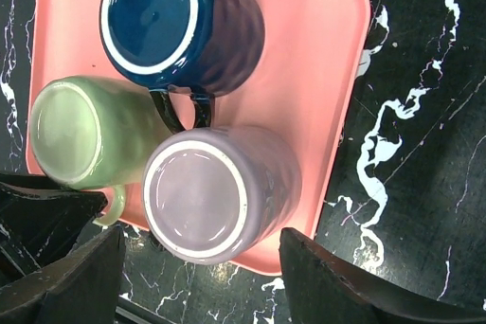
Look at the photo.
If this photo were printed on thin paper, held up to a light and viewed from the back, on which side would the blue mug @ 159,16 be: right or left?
right
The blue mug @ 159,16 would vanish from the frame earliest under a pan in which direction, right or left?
right
